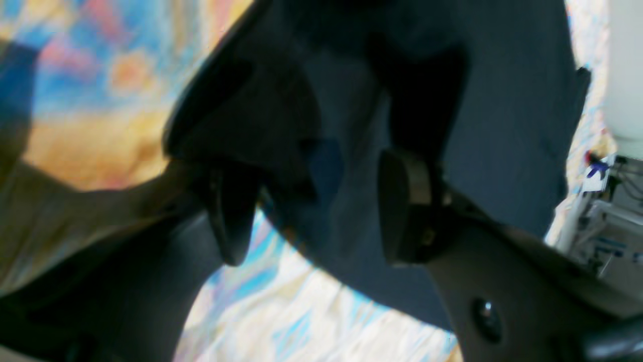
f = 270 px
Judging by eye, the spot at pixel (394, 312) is 20.8 cm from the camera.
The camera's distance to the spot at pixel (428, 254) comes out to 8.8 cm.
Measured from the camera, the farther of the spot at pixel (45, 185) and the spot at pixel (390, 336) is the spot at pixel (390, 336).
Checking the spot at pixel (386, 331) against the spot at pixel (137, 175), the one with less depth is the spot at pixel (137, 175).
